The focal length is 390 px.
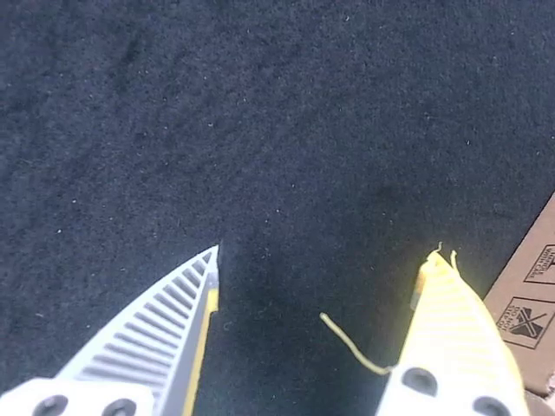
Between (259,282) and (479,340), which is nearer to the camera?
(479,340)

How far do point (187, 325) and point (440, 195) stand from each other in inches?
5.52

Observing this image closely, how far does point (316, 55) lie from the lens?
0.579 feet

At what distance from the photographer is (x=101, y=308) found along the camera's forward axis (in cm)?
14.8

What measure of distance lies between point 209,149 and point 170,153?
16mm

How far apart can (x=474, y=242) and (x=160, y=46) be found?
165 millimetres

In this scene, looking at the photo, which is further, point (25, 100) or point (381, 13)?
point (381, 13)

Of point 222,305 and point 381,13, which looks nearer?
point 222,305

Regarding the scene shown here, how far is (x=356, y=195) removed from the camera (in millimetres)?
176

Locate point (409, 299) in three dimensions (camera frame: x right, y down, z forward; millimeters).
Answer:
(63, 43, 177)

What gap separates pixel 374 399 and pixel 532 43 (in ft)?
0.643

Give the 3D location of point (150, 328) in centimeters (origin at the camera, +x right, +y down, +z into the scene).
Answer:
(-2.6, 2.8, 8.9)

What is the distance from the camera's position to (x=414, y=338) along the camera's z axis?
0.089m

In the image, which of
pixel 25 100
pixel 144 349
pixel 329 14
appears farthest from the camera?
pixel 329 14

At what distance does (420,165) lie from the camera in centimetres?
18.4

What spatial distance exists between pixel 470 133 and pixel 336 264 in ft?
0.308

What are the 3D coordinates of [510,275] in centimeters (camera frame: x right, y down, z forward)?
(10.5, 3.1, 17.1)

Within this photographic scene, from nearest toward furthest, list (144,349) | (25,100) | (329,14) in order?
(144,349) → (25,100) → (329,14)

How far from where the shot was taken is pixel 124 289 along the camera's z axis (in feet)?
0.492

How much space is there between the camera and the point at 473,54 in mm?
197

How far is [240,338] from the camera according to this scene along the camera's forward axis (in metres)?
0.159

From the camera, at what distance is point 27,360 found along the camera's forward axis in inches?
5.54

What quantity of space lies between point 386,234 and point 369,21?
0.099 meters
